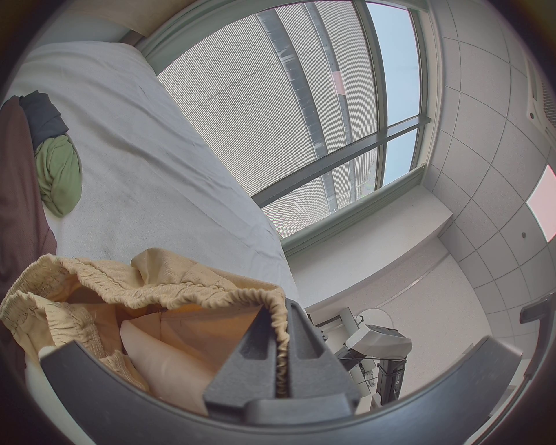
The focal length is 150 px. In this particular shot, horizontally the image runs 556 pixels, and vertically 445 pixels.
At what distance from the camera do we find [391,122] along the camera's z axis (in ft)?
4.380

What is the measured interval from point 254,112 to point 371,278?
8.047 feet

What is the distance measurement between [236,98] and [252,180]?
2.398 ft

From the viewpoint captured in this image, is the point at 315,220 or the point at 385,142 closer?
the point at 385,142

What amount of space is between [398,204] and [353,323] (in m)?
1.983

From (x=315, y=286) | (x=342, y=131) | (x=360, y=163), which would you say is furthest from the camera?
(x=315, y=286)

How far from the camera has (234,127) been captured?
101.7 centimetres

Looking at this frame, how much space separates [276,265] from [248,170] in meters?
0.882

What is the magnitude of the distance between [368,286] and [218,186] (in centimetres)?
268.5

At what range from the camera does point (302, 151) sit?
1357 millimetres

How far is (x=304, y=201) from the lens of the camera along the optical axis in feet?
5.615

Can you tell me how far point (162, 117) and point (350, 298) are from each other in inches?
118.60

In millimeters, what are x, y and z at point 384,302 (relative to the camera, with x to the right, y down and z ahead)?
(1775, 1328, 1985)

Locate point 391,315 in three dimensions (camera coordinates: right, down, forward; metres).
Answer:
(1.870, 1.520, 1.833)

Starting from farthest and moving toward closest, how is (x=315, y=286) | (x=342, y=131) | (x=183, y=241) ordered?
(x=315, y=286) → (x=342, y=131) → (x=183, y=241)

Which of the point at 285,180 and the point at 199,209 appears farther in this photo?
the point at 285,180

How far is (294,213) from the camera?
1.789 m

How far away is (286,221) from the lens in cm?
186.3

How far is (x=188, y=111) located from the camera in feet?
2.647

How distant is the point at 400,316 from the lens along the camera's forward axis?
5.793 ft

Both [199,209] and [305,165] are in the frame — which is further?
[305,165]

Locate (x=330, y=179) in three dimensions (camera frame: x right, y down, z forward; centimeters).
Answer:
(58.8, -48.6, 159.1)

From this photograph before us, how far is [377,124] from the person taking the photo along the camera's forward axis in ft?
4.361
